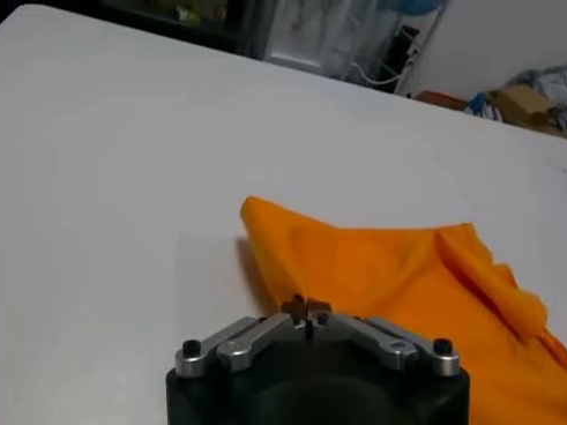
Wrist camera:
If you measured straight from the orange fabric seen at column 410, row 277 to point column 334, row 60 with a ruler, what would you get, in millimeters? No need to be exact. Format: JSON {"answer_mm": 1761}
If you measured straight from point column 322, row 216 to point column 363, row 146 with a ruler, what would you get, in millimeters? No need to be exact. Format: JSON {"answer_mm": 171}
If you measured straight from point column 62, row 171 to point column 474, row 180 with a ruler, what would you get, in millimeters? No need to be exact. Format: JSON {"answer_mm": 482}
